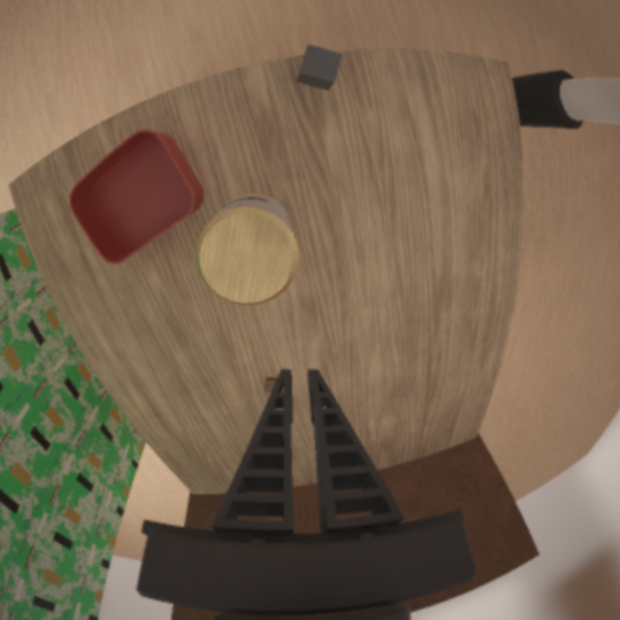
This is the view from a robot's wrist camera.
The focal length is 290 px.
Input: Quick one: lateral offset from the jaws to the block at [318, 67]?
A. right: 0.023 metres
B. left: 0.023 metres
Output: A
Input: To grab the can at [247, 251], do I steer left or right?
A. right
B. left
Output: B
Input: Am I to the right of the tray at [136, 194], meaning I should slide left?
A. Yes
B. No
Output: A
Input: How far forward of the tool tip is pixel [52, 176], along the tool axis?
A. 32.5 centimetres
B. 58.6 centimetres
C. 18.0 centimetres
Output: C
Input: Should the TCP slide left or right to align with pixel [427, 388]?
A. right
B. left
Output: A
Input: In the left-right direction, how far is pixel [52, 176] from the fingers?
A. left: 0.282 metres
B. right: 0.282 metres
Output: A
